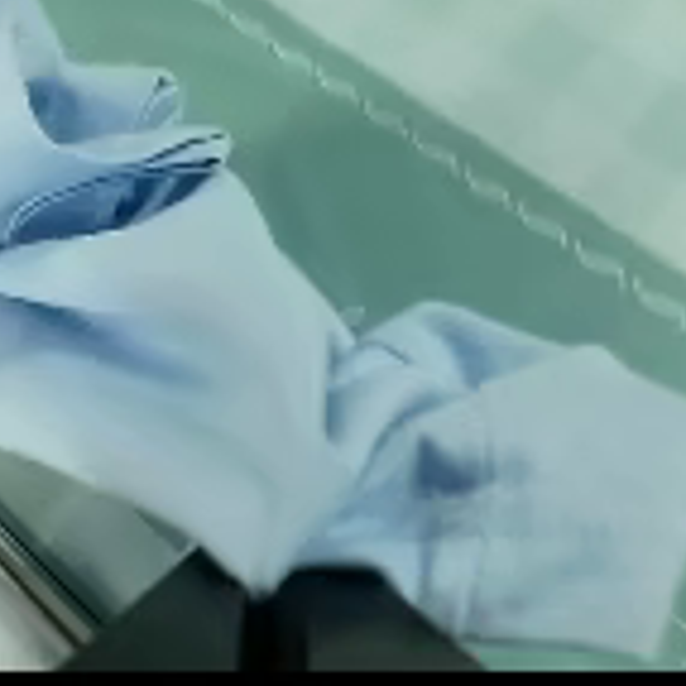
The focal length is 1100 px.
The nearer to the camera, of the spot at (366,98) and the spot at (223,606), is the spot at (223,606).
The spot at (79,35) appears at a camera distance of 65.9 cm.
The estimated distance from the spot at (223,606) to the spot at (343,55) is 50.2 cm.
Measured point to point, the spot at (103,2) and the spot at (79,35) are 2.5 cm apart.
The camera sees the spot at (103,2) at a depth of 66.0 cm.
The distance from the spot at (366,98) to the spot at (482,50) is 6.6 cm.
The spot at (343,55) lies at roughly 61.3 cm from the camera.
